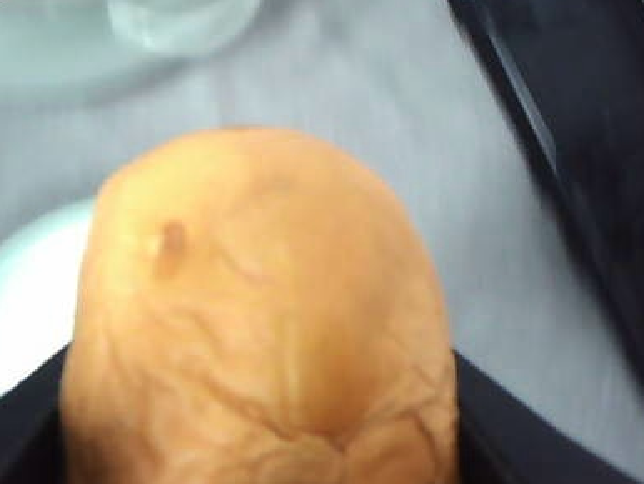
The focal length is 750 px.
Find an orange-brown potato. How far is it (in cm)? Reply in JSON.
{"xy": [261, 354], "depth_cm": 8.2}
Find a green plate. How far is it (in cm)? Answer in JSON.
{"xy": [12, 327], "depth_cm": 39.9}
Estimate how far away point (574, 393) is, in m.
0.431
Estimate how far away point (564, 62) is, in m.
0.461
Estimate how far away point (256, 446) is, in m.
0.078
